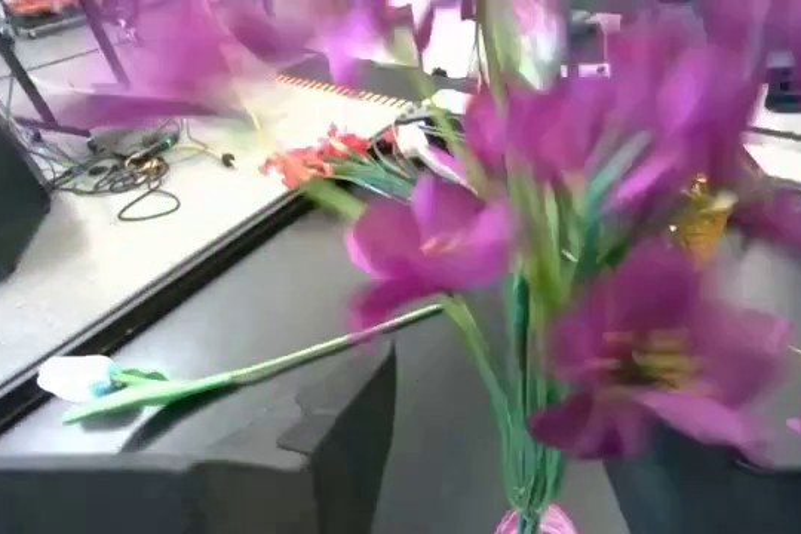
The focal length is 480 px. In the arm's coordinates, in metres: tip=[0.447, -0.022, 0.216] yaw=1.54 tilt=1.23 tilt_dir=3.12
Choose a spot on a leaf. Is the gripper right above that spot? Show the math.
Leaf: pixel (156, 393)
Where the gripper would land: (490, 355)
Offset right in the image ≈ -0.233 m
Offset up in the image ≈ 0.147 m (measured parallel to the ground, though from here the point appears below the landing spot)
Image right, in the arm's axes = (cos(yaw), sin(yaw)) = (cos(1.54), sin(1.54)) = (0.031, 1.000)
Image up, in the arm's axes = (-sin(yaw), cos(yaw)) = (-1.000, 0.031)
Move = offset right × image right + offset up × image up = -0.233 × (0.031, 1.000) + 0.147 × (-1.000, 0.031) = (-0.154, -0.228) m
Goal = tip + move = (0.447, -0.022) + (-0.154, -0.228) = (0.293, -0.250) m
Length of the move = √((-0.154)² + (-0.228)²) = 0.275 m
Lined up (within 0.02 m)? 0.275 ≥ 0.02, so no
